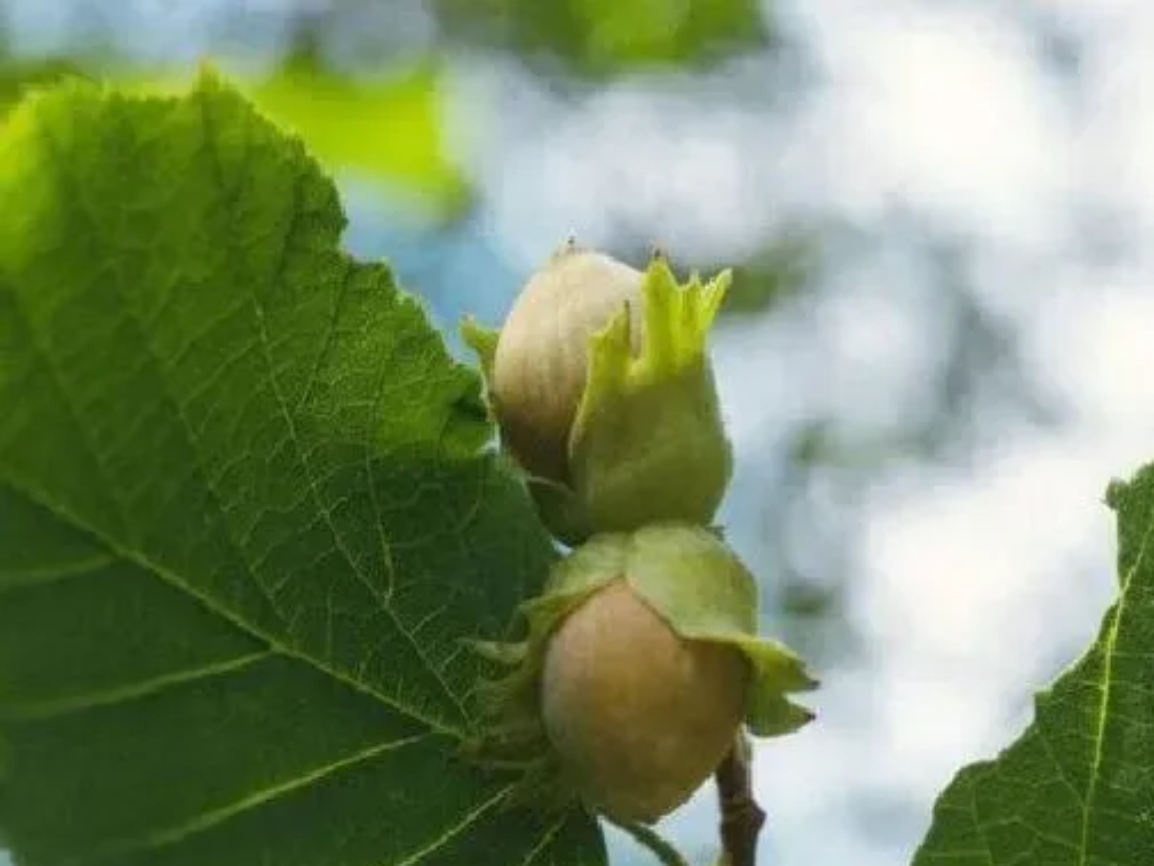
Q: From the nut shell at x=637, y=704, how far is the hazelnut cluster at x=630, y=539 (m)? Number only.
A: 0.017
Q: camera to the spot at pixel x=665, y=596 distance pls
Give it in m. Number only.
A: 0.273
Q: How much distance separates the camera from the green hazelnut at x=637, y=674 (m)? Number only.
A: 0.271
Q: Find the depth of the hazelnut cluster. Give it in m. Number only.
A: 0.281
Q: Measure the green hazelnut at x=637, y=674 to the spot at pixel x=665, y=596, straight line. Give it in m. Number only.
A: 0.007
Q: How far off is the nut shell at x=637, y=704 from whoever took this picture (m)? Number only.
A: 0.270
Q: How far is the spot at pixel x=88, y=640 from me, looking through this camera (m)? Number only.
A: 0.264
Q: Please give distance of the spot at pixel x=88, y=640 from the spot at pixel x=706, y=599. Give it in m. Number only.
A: 0.050
